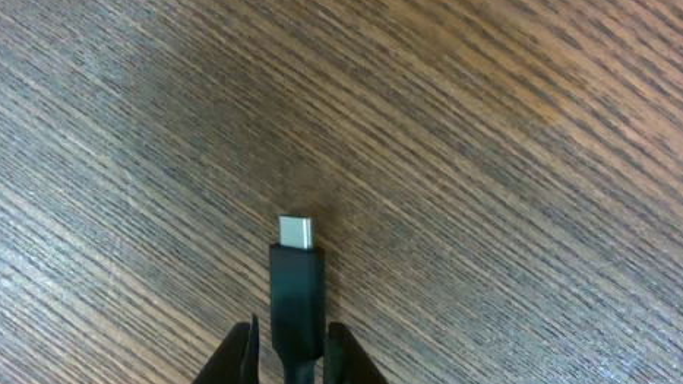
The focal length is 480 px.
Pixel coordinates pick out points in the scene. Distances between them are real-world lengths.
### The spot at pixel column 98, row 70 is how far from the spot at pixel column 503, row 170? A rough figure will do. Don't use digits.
nine centimetres

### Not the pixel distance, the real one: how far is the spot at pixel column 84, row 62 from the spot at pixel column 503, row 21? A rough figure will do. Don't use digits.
nine centimetres

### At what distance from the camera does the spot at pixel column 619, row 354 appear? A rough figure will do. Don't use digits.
eleven centimetres

